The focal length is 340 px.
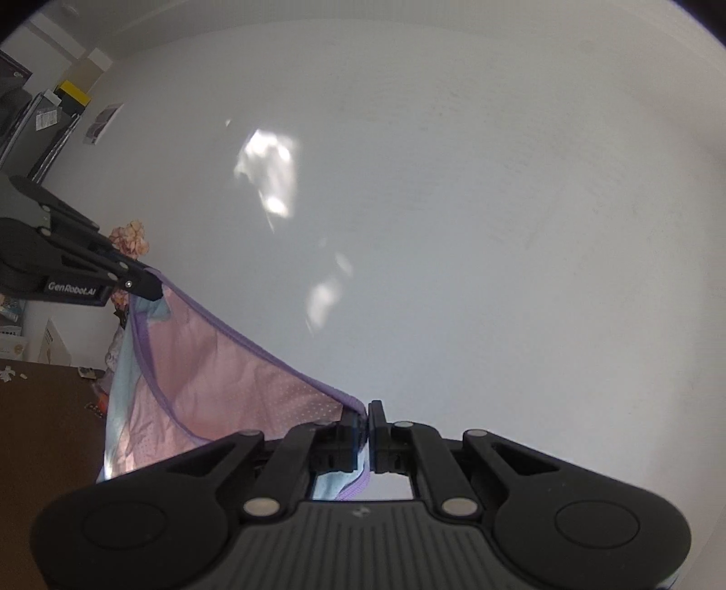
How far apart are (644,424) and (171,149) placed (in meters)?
1.91

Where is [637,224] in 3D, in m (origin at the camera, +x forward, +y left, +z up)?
(0.646, -0.731, 0.277)

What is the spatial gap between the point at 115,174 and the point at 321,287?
1.44 metres

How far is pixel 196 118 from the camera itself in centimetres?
113.4

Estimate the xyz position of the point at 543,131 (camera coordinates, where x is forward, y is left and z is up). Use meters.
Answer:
(0.743, -0.517, 0.561)

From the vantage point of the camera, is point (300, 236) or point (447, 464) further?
point (300, 236)

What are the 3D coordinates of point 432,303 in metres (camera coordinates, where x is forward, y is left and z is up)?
(0.784, -0.165, 0.059)

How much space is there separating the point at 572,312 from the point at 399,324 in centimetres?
42.6

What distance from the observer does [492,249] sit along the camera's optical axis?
75.9 cm

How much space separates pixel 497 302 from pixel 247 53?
1.56 meters

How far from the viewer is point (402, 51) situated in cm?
90.1

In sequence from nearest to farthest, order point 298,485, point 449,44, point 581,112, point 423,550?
point 423,550 → point 298,485 → point 581,112 → point 449,44

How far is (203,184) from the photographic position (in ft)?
3.40

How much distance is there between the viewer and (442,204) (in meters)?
0.81

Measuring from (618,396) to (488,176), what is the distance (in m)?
0.65

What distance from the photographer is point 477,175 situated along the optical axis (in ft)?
2.59

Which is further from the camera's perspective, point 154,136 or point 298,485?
point 154,136

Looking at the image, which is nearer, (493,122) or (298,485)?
(298,485)

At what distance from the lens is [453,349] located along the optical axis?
2.488 ft

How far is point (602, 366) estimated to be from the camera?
65.4cm

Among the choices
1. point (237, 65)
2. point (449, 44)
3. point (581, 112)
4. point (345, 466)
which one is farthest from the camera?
point (237, 65)

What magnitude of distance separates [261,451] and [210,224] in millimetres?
1088

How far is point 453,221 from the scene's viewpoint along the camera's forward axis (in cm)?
79.4
